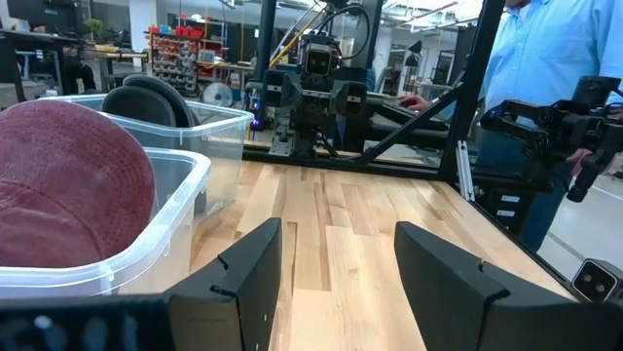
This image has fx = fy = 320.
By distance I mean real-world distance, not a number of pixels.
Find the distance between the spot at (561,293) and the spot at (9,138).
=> 24.5 inches
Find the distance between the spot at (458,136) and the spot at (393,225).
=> 13.9 inches
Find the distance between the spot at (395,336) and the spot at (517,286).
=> 12.5 inches
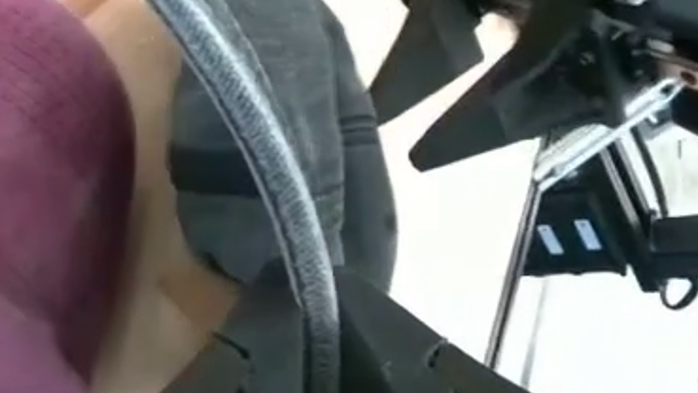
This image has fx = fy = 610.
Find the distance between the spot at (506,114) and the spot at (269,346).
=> 7.4 inches
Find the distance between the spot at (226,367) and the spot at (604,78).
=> 8.9 inches
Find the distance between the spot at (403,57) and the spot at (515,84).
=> 1.8 inches
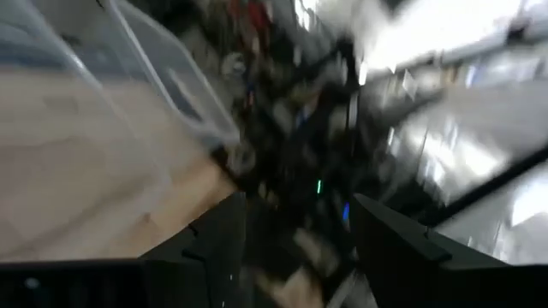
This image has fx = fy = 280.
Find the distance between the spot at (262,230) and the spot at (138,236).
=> 10.1 inches
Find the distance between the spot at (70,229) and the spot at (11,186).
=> 2.8 inches
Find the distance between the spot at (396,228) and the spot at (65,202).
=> 14.7 inches
